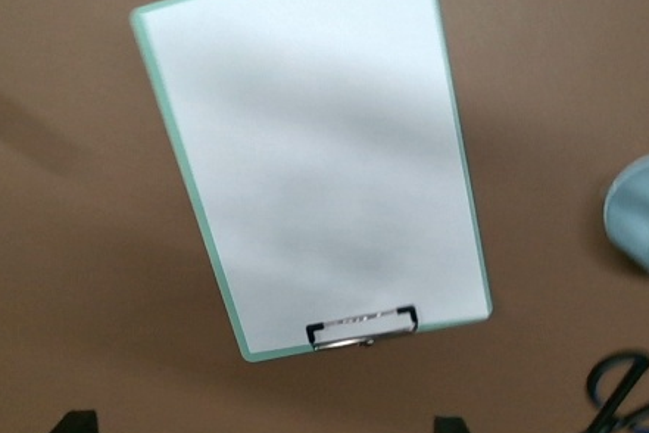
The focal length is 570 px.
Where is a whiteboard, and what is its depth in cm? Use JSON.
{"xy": [299, 72], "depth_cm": 43.2}
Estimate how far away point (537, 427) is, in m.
0.512
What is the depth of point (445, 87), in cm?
42.6
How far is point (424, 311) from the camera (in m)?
0.483
